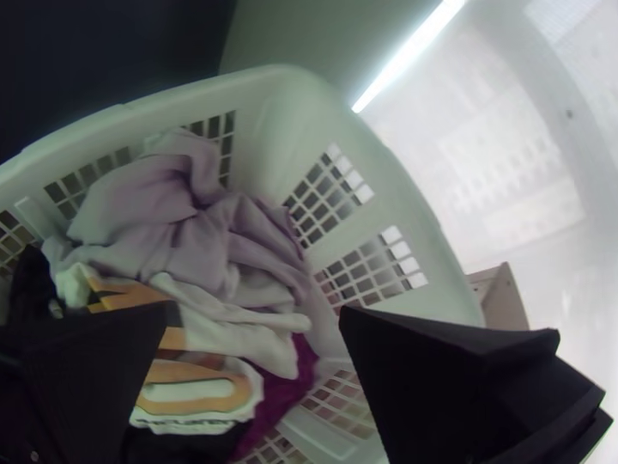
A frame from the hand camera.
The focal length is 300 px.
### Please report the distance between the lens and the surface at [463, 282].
About 292 mm.

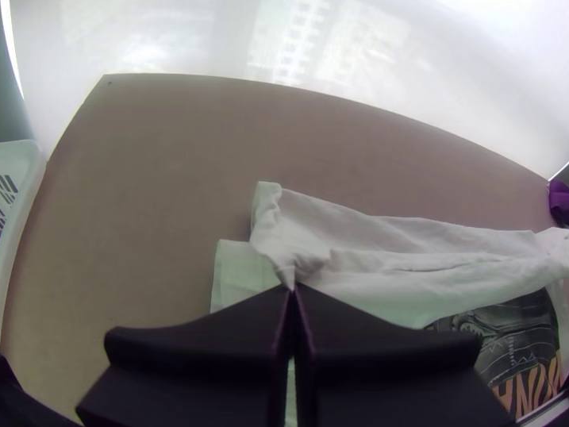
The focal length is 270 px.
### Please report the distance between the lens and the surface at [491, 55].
About 390 mm.

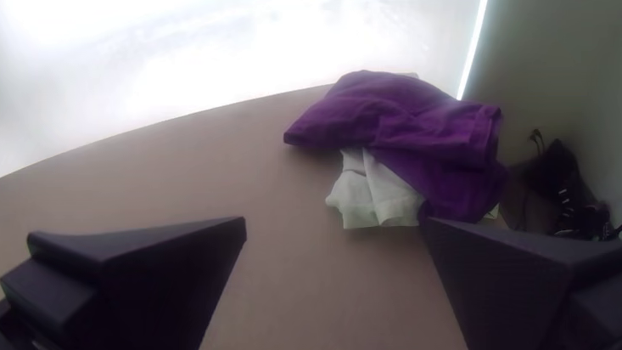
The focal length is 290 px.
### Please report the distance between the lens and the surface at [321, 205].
About 365 mm.

